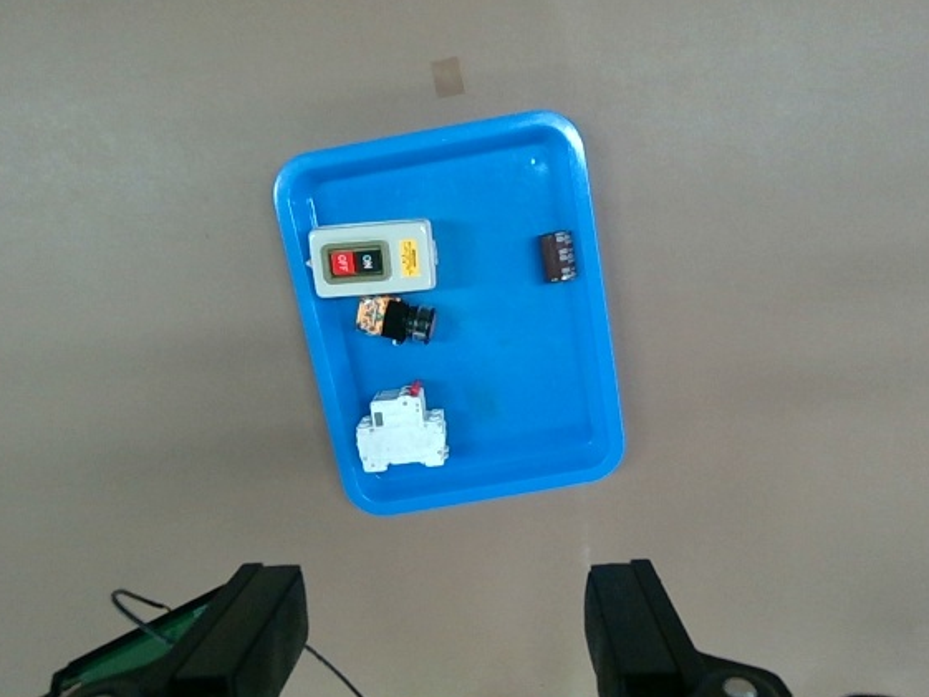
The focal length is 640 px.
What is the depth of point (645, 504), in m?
0.63
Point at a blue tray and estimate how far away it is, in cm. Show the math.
Position in the image: (517, 365)
Opposite edges: (421, 133), (487, 496)
Apparent size = sqrt((487 - 421)^2 + (496 - 133)^2) = 369 px
Physical size: about 32.8 cm
Distance from the camera = focal length * physical size / apparent size = 640 * 32.8 / 369 = 56.9 cm
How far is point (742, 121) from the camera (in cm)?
55.0
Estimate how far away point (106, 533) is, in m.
0.64
